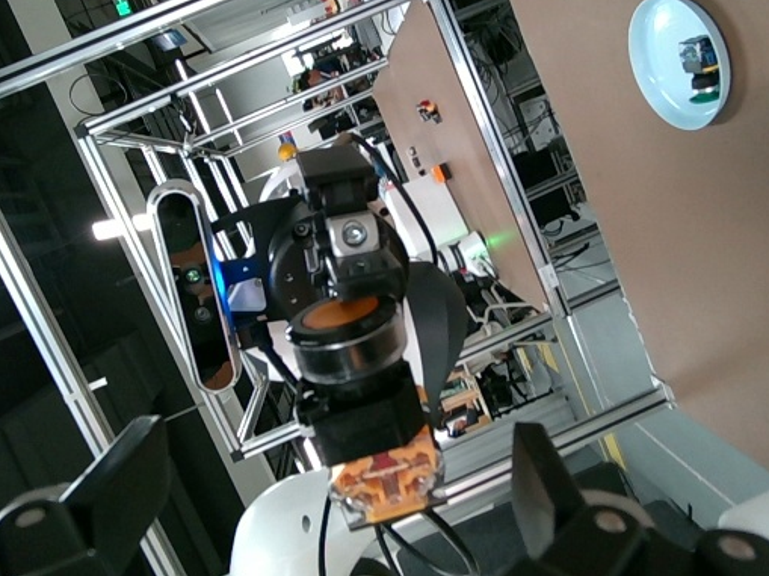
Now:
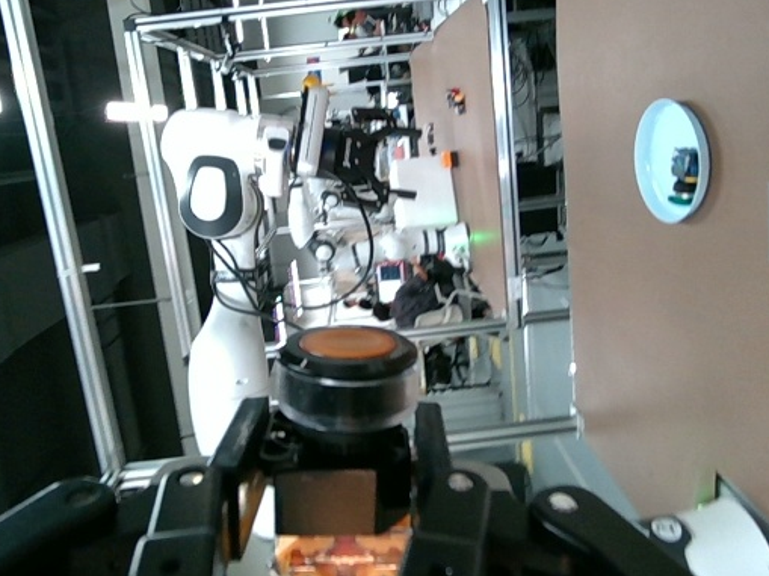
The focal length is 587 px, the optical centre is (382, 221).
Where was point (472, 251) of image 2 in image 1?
[492, 257]
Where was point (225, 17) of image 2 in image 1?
[174, 94]
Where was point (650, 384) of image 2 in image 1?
[737, 320]
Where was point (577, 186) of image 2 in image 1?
[582, 138]
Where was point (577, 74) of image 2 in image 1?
[543, 23]
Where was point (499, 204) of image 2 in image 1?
[505, 198]
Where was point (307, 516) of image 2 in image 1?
moved
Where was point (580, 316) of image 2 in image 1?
[630, 272]
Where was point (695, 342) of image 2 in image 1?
out of view
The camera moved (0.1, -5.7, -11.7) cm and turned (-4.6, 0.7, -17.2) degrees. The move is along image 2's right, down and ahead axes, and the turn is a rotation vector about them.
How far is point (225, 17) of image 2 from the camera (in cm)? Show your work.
Match in image 1: (174, 94)
Lens distortion: small
Corrected for the turn = (174, 94) rotated by (4.6, -0.7, 17.2) degrees = (216, -15)
Parallax in y = -15 - 17 = -32 px
Pixels from centre = -15 - 221 = -236 px
Depth = (focal length × move down - pixels from centre × move ahead) / parallax = (587 × (-5.7) - (-236) × (-11.7)) / (-32) = (-3345.9 - 2761.2) / (-32) = -6107.1 / (-32) = 190.8 cm
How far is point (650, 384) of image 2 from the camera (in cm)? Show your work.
Match in image 1: (737, 320)
Lens distortion: small
Corrected for the turn = (737, 320) rotated by (4.6, -0.7, 17.2) degrees = (684, 369)
Parallax in x = 684 - 650 = 34 px
Pixels from centre = 684 - 382 = 302 px
Depth = (focal length × move right - pixels from centre × move ahead) / parallax = (587 × 0.1 - 302 × (-11.7)) / 34 = (58.7 - (-3533.4)) / 34 = 3592.1 / 34 = 105.6 cm
